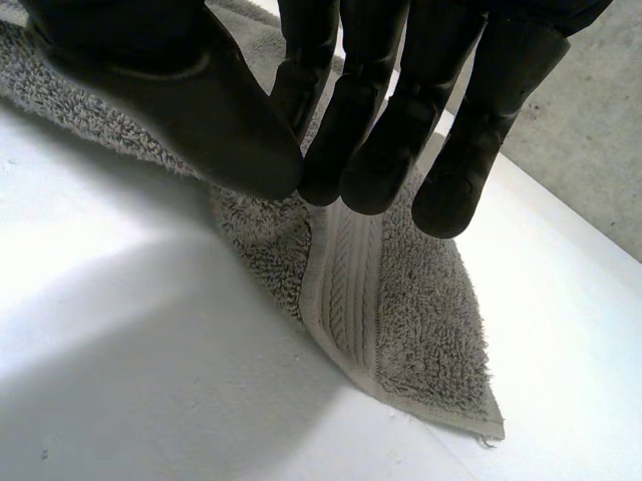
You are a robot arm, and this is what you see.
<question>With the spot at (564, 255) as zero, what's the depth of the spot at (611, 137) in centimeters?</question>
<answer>6.9</answer>
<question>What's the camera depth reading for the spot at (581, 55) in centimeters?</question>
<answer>51.9</answer>
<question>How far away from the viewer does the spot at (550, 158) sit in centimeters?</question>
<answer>57.1</answer>
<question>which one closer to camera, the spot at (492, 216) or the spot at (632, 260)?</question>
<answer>spot at (492, 216)</answer>
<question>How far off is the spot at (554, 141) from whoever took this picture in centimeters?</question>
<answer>56.2</answer>
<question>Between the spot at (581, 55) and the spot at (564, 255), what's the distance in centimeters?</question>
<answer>27.7</answer>
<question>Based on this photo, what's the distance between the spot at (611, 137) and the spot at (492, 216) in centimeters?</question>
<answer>24.6</answer>
